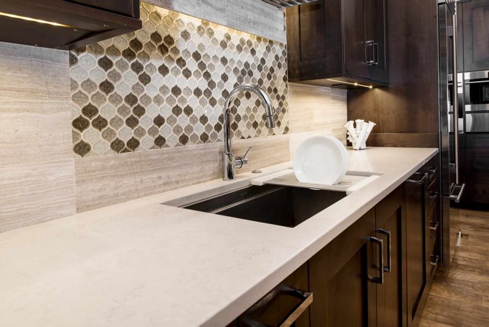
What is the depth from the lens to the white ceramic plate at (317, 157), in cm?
161.8
